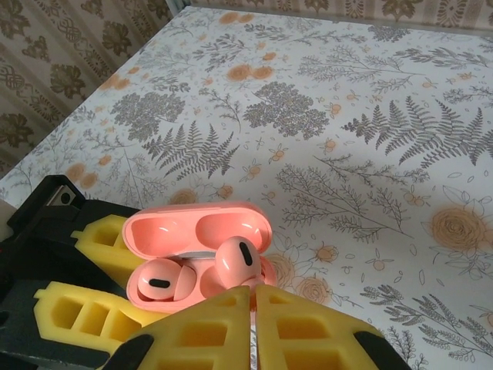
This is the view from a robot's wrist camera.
### For the tiny pink earbud @ x=163, y=279 to be deleted by the crop, which half of the frame should be trimmed off, left or right?
Left

### Suppose the picture is shown in a mirror. Does the pink charging case @ x=168, y=231 then appear on the right?
Yes

